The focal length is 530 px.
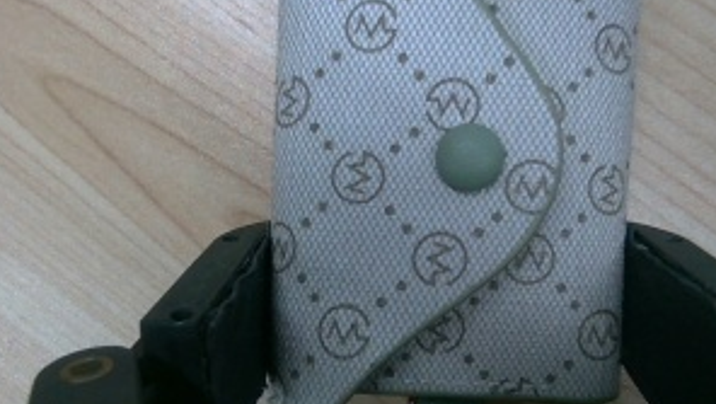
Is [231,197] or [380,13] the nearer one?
[380,13]

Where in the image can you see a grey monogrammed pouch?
(453, 160)

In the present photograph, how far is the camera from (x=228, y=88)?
11.2 centimetres

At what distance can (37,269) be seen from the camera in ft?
0.379

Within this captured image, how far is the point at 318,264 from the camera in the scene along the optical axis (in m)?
0.078

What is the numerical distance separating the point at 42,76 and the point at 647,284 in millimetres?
123

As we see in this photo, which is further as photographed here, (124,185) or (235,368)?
(124,185)

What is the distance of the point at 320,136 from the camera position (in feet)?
0.252

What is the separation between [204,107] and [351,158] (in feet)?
0.163

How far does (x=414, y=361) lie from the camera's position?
79 millimetres

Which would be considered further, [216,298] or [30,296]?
[30,296]

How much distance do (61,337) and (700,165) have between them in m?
0.138

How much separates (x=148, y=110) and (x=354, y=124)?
58mm

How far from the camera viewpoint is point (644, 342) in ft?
0.250

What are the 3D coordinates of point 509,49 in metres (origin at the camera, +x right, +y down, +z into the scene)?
(0.022, -0.022, 0.074)

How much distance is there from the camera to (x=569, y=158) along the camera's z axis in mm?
75

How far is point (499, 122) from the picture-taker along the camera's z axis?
0.074 meters

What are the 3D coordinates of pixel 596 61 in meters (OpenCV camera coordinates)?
(0.035, -0.021, 0.075)
